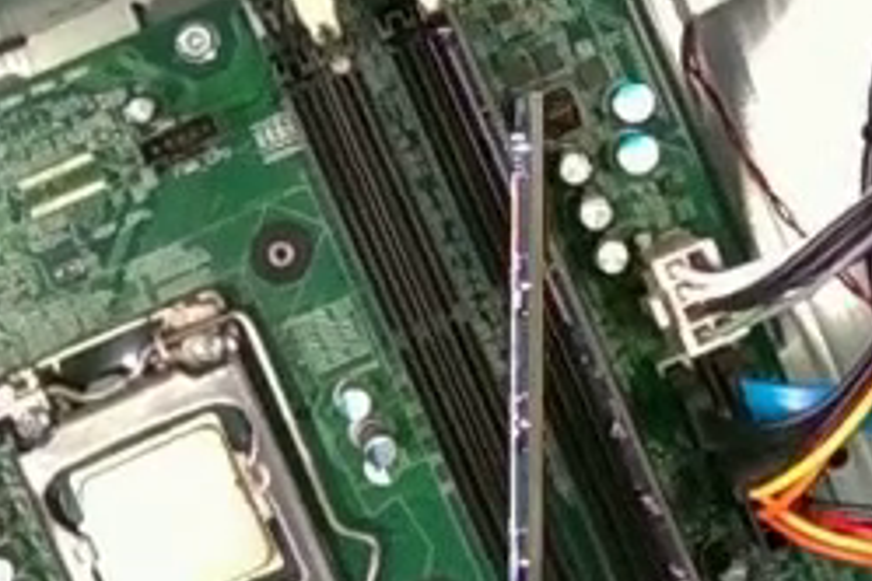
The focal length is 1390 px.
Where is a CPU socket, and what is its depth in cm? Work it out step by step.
Position in the image: (176, 481)
Endpoints: (57, 549), (303, 449)
Size in pixels = sqrt((303 - 57)^2 + (549 - 449)^2) = 266 px
Real size ≈ 4.9 cm
Depth = focal length * real size / size in pixels = 1390 * 4.9 / 266 = 25.6 cm
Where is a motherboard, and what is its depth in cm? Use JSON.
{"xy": [36, 463], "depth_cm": 26.0}
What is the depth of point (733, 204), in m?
0.283
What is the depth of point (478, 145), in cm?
26.2
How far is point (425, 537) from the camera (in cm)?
26.9
